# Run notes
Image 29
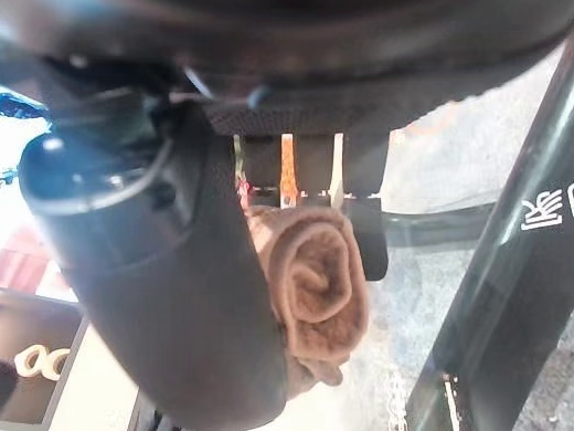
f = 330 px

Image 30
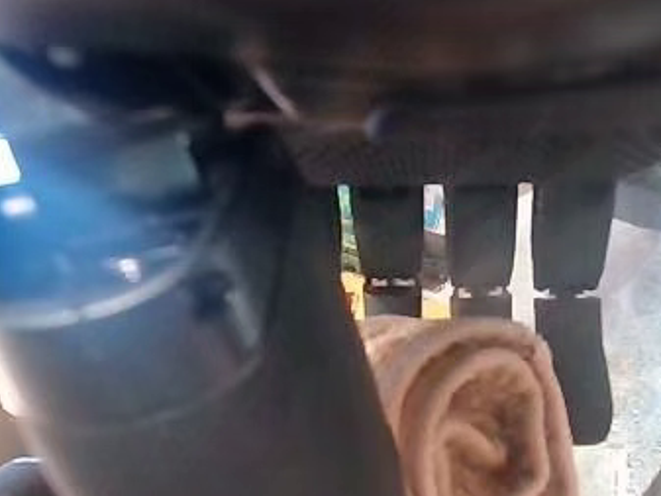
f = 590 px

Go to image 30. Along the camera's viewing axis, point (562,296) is 129 millimeters out.
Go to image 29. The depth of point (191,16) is 44 millimeters.
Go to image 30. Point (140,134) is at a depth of 55 millimeters.
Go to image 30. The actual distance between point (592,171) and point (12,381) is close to 65 millimeters.
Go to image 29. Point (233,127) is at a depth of 66 millimeters.
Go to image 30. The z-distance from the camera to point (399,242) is 136 millimeters.
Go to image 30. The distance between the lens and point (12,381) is 57 millimeters.
